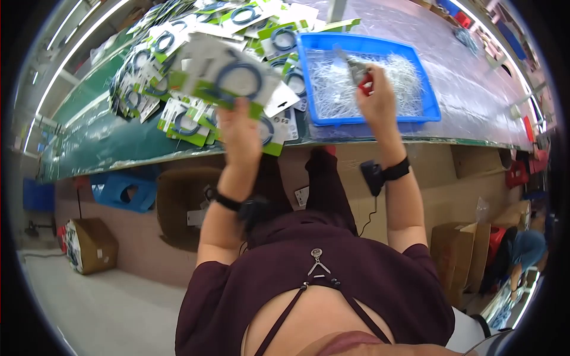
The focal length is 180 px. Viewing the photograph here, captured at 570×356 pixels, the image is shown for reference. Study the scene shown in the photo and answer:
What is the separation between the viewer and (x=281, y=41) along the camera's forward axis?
1.436ft

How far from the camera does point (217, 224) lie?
32.3cm

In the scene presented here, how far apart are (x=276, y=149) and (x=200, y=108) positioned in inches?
9.26

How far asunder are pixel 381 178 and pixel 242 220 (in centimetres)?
27.5

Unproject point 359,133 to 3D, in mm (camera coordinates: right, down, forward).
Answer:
(209, -113, 463)

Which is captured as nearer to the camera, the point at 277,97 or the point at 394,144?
the point at 394,144

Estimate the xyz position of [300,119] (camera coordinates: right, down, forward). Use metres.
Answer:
(0.045, -0.149, 0.478)

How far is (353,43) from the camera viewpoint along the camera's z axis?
43.7 centimetres

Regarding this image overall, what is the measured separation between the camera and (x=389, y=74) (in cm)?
40.8

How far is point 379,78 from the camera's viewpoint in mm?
247

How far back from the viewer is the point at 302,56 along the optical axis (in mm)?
404

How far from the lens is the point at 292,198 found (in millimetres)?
1140

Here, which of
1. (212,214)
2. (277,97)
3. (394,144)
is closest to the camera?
(394,144)

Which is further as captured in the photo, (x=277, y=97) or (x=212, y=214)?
(x=277, y=97)

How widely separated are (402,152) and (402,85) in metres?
0.32

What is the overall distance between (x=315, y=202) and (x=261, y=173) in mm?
231

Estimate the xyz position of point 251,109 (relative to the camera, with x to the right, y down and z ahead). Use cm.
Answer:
(-5.6, -11.3, 30.1)

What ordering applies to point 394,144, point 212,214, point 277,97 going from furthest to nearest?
point 277,97 > point 212,214 > point 394,144

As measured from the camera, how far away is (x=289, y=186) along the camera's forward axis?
1135 mm

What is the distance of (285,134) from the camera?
0.46 m

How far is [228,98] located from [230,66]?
0.05 meters

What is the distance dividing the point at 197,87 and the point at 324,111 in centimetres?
32.8
